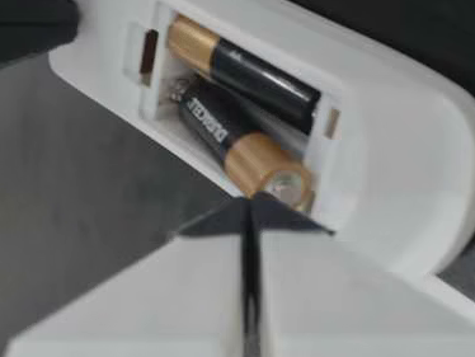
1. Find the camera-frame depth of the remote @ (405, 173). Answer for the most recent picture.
Roughly 17.0cm
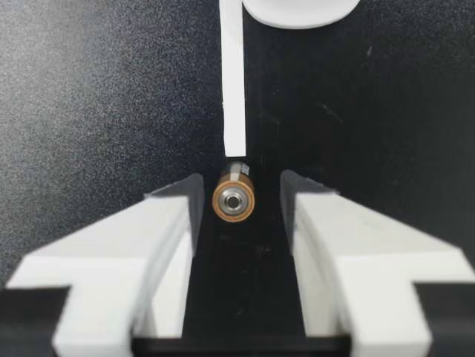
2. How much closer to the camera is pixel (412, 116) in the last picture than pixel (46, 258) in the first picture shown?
11.9cm
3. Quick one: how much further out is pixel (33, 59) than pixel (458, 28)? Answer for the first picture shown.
Roughly 11.8cm
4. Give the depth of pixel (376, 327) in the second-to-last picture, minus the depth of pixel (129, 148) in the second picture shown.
-12.9cm
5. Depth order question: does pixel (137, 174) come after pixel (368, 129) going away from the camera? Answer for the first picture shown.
Yes
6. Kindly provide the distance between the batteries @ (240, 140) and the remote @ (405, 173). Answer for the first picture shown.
Roughly 3.9cm
